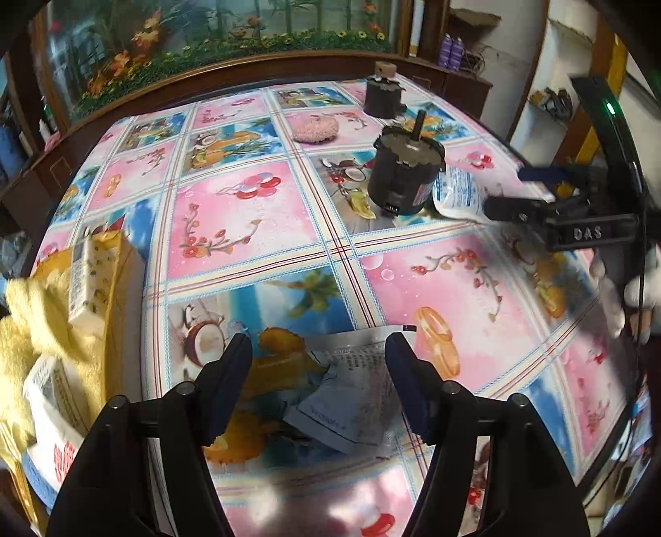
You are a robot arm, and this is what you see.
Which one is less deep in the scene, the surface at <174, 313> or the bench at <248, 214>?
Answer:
The surface at <174, 313> is nearer the lens.
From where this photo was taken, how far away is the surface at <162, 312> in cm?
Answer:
Depth: 16.0 centimeters.
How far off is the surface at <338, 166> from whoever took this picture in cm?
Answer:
The depth is 25.1 centimeters.
